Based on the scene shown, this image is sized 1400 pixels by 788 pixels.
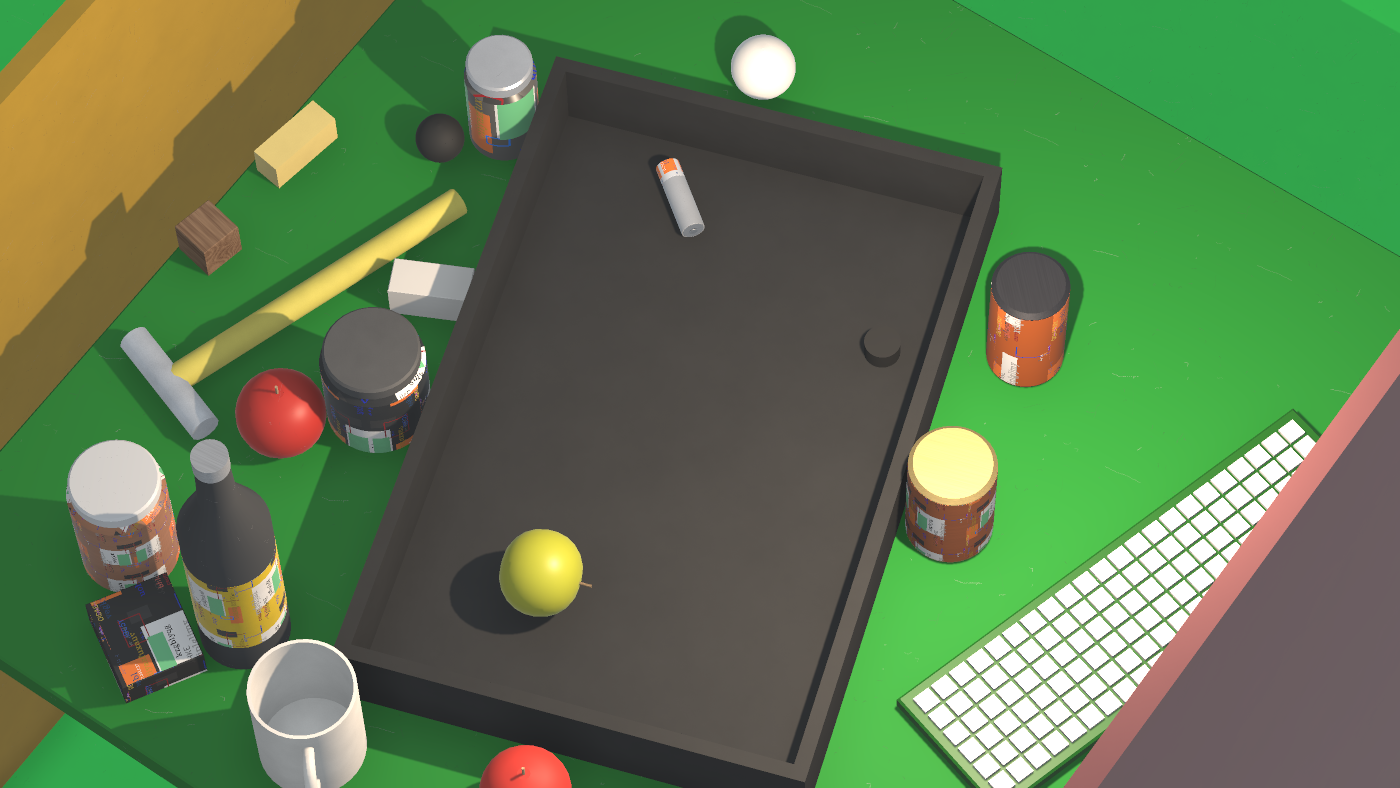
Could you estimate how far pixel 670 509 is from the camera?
13.668ft

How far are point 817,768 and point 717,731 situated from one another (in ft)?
0.309

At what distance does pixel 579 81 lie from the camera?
4.301m

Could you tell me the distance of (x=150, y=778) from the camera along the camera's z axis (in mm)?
4841

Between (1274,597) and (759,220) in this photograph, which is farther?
(759,220)

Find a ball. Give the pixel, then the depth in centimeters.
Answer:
[439, 138], 430.4 centimeters

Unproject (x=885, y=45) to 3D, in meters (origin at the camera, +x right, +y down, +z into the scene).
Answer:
(0.164, -0.308, 4.391)

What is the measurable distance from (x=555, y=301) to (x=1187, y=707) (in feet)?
2.753

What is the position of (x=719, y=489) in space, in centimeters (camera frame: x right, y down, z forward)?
(1.6, 8.0, 417.5)

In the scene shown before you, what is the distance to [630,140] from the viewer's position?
4.343 meters

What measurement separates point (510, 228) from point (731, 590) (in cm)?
37.2

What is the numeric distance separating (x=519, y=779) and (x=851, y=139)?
2.155ft

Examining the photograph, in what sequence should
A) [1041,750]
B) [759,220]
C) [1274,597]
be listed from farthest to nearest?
[759,220] > [1041,750] > [1274,597]

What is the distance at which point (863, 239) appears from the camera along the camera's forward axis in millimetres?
4291

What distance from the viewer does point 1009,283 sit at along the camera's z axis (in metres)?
4.130

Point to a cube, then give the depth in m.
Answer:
(208, 237), 4.260 m

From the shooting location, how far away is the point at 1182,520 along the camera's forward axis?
4139 mm

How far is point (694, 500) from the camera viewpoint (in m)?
4.170

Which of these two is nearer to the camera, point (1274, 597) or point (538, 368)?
point (1274, 597)
